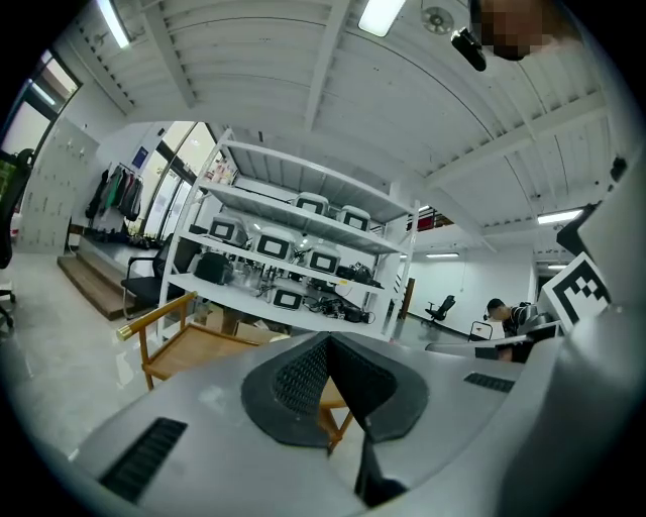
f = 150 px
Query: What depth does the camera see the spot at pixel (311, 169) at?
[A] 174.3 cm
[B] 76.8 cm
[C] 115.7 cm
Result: [C] 115.7 cm
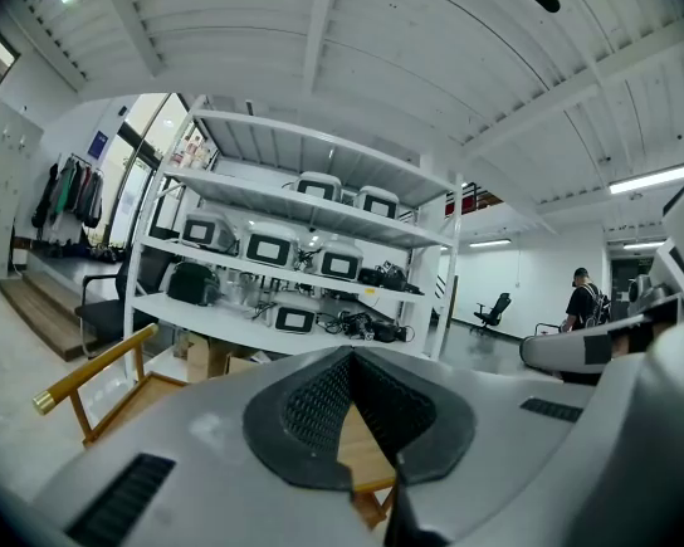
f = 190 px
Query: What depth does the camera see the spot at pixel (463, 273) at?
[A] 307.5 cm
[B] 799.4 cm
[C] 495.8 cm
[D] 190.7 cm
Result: [C] 495.8 cm
